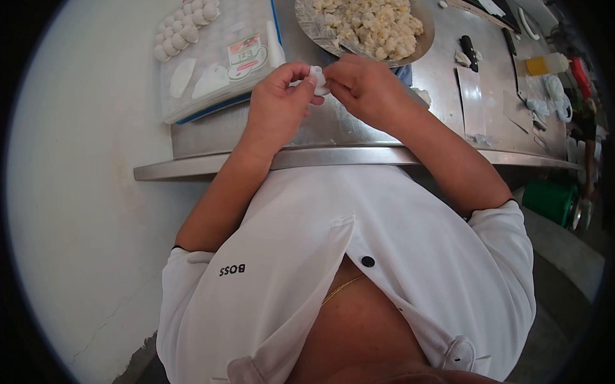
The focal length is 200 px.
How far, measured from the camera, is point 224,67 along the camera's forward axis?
0.305 m

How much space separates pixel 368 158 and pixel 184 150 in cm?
46.1

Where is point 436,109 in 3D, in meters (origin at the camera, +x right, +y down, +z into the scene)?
(0.311, -0.196, 0.375)

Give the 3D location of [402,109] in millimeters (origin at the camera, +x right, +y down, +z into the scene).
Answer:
(109, -93, 194)

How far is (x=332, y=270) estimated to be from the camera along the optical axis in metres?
0.135

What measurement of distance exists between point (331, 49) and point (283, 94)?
19.6cm

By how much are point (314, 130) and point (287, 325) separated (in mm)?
383

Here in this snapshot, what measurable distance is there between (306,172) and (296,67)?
5.46 inches

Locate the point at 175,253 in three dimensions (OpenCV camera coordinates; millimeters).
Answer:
(-209, 99, 253)

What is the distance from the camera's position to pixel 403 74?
35.0cm

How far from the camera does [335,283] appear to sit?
15.1 centimetres

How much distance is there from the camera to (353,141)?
1.364 ft

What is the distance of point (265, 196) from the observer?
261 mm

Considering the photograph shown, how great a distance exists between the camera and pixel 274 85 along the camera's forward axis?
0.667 feet

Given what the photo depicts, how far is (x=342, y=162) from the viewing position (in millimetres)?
272

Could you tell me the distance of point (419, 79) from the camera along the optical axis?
0.358 m
